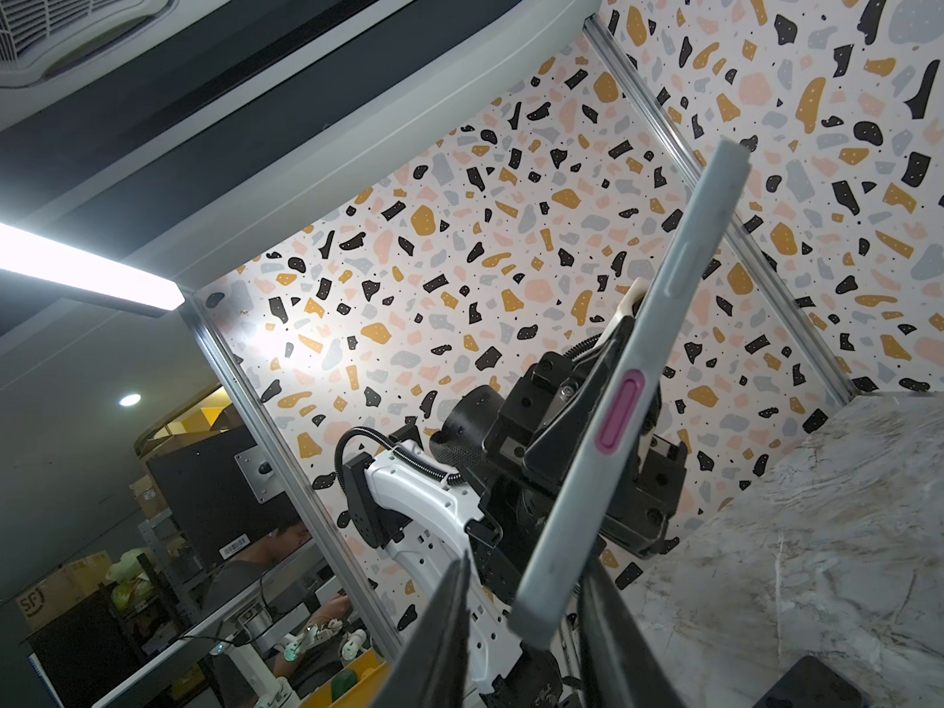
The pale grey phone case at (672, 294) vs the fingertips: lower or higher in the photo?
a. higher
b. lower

a.

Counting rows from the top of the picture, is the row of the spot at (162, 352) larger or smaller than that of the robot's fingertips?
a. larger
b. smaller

b.

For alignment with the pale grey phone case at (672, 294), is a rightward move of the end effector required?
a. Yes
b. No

a.

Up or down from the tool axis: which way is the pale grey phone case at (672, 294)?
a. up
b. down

a.

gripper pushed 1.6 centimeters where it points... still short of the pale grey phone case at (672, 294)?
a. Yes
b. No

a.

